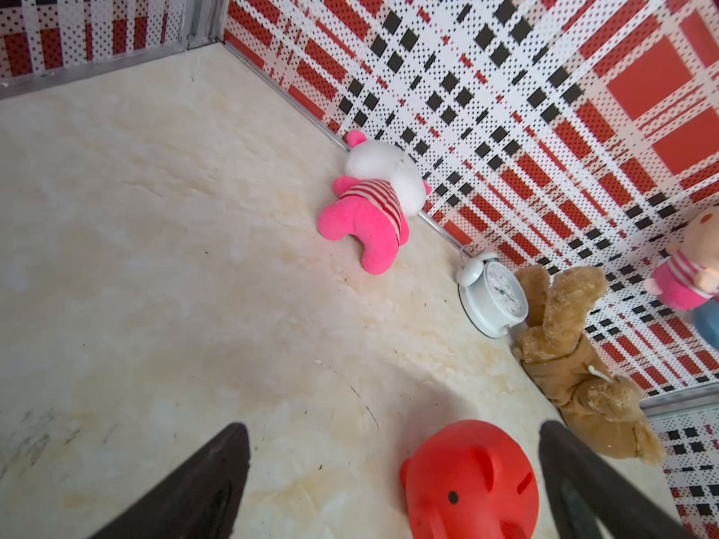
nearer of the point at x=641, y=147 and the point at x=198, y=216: The point at x=198, y=216.
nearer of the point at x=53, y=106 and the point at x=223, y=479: The point at x=223, y=479.
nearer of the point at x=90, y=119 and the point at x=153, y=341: The point at x=153, y=341.
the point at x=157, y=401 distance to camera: 23.1 cm.
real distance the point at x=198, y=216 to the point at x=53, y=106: 14.3 cm.
